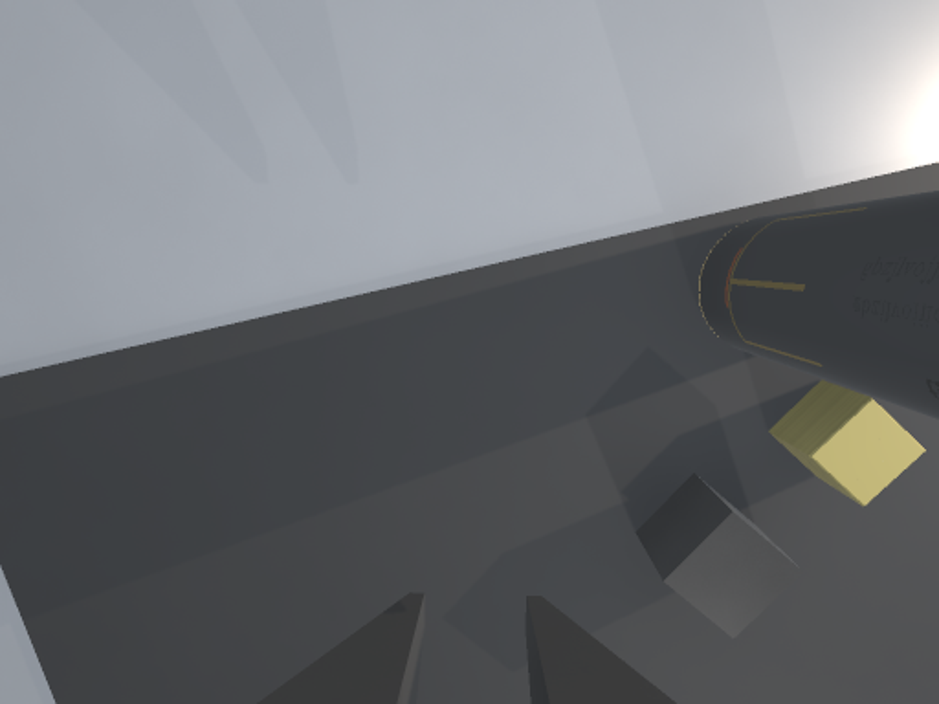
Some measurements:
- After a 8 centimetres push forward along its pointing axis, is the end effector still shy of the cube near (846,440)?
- no
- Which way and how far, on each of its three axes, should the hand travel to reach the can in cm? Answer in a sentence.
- The move is 8.6 centimetres to the right, 8.9 centimetres up and 0.4 centimetres back.
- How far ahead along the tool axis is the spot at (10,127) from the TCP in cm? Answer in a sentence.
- That'd be 8.6 centimetres.
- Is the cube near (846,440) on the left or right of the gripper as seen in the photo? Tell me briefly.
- Right, as far as I can tell.
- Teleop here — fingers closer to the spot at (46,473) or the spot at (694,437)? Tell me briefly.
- Should be the spot at (694,437).
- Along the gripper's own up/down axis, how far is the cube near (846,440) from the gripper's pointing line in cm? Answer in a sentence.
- Go 3.2 centimetres up.
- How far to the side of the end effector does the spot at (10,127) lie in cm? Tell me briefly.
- Probably 18.3 centimetres to the left.
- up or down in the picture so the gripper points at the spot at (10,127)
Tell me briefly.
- Up.
